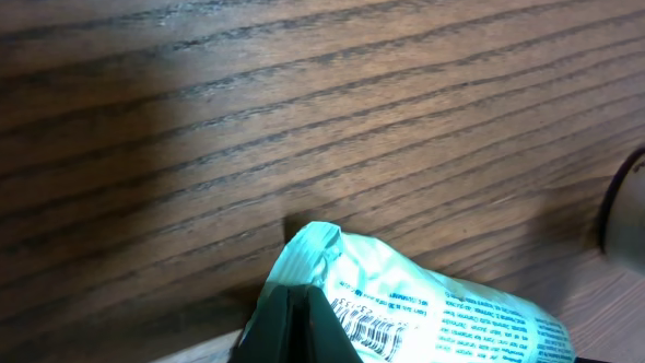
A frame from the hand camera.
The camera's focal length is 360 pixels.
> What lateral offset separates the packet at column 430, row 324 from the gripper's fingertips?
A. 4.0 cm left B. 4.0 cm right
B.
> State whether the barcode at column 374, row 331 appears left or right of the gripper.
A. left B. right
B.
> What's the range from the camera to the barcode at column 374, row 331?
A. 56.9 cm B. 17.6 cm C. 9.8 cm D. 31.7 cm
C.
